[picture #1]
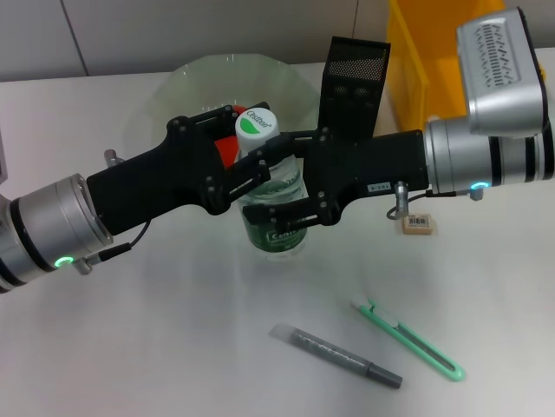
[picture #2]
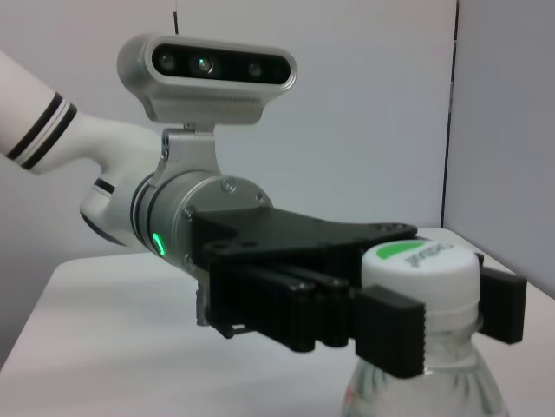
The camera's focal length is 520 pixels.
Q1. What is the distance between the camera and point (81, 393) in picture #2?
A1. 45.8 cm.

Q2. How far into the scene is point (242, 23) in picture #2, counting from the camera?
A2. 70.5 cm.

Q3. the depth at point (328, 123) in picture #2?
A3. 77.2 cm.

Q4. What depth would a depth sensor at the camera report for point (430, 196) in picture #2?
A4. 84.2 cm.

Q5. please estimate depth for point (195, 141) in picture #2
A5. 29.1 cm.

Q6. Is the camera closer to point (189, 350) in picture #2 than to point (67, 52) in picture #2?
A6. Yes.

